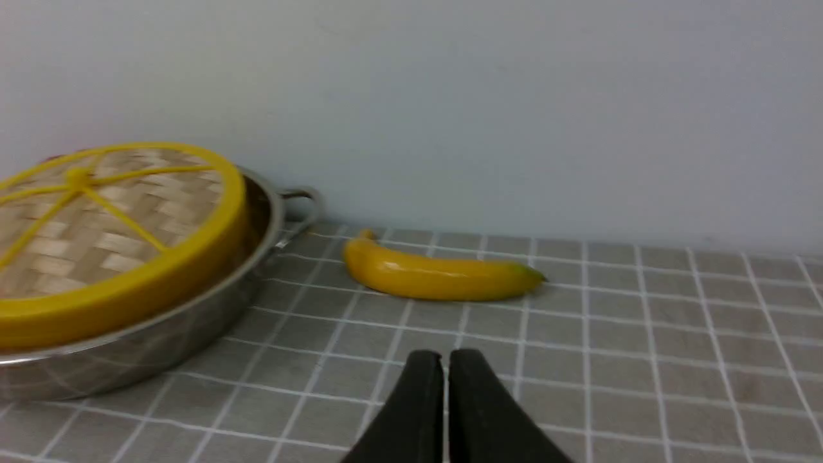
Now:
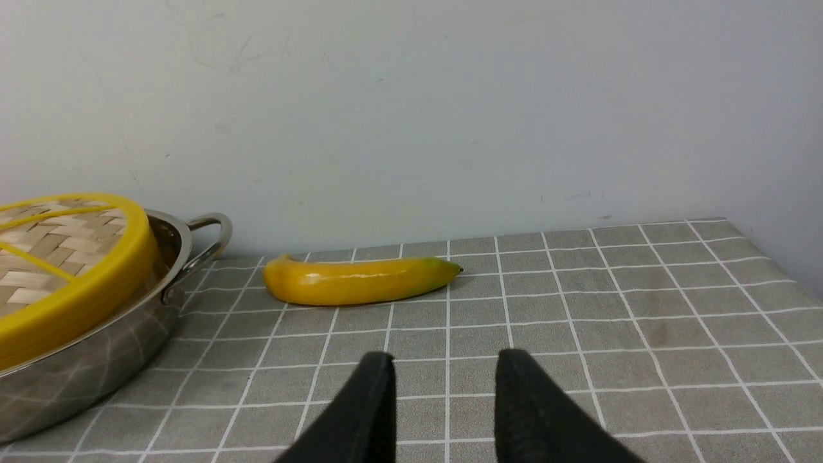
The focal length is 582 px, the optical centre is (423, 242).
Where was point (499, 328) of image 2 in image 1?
[576, 353]
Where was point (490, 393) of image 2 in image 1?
[558, 429]
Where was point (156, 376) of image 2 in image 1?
[232, 345]
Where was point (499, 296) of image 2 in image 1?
[580, 314]
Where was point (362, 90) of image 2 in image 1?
[466, 74]
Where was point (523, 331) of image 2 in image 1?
[601, 360]
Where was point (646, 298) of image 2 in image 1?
[739, 344]
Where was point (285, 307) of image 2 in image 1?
[360, 289]
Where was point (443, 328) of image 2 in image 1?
[517, 342]
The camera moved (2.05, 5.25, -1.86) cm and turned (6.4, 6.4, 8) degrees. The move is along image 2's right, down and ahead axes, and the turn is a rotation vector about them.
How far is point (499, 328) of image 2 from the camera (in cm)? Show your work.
Match in image 1: (576, 353)
Lens distortion: small
With the camera's turn undone = (576, 353) rotated by (-6.4, -6.4, -8) degrees = (530, 400)
Disparity in y = 400 - 328 = 72 px
Pixels from centre = 400 - 242 = 158 px
Depth = (focal length * move down - pixels from centre * move ahead) / disparity = (582 * 5.25 - 158 * (-1.86)) / 72 = (3055.5 - (-293.88)) / 72 = 3349.38 / 72 = 46.5 cm
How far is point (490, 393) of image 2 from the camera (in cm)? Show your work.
Match in image 1: (558, 429)
Lens distortion: small
With the camera's turn undone = (558, 429) rotated by (-6.4, -6.4, -8) degrees = (525, 482)
Disparity in y = 482 - 393 = 89 px
Pixels from centre = 482 - 242 = 240 px
Depth = (focal length * move down - pixels from centre * move ahead) / disparity = (582 * 5.25 - 240 * (-1.86)) / 89 = (3055.5 - (-446.4)) / 89 = 3501.9 / 89 = 39.3 cm
